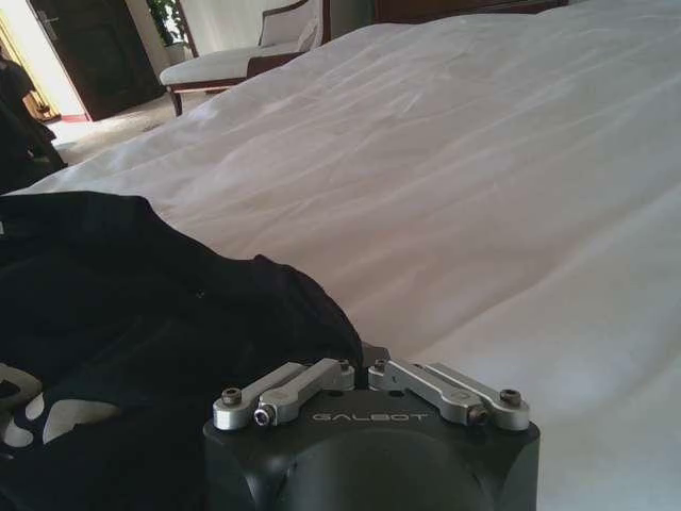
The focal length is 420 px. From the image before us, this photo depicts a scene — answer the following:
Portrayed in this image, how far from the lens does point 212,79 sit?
10.837 feet

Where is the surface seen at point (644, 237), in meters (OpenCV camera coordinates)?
(0.221, -0.014, 0.296)

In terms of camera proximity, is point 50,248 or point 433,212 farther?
point 433,212

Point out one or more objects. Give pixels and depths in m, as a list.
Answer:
- T-shirt (129, 320): 0.256 m

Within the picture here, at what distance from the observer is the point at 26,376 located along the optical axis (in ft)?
0.741

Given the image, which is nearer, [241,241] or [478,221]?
[478,221]

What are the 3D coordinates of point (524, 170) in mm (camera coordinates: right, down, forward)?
(181, -83, 397)

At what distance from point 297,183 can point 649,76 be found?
47.9 cm

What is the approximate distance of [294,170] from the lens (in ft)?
1.644

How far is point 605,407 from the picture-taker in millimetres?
203

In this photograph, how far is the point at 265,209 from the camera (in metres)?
0.435

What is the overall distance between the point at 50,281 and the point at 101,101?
4820 millimetres

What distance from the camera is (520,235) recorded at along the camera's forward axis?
31.9 cm

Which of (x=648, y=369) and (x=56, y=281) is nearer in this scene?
(x=648, y=369)

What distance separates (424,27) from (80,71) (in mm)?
4114

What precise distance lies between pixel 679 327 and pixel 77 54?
16.431ft

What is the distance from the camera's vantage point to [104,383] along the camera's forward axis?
211 millimetres

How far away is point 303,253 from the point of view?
0.349 meters
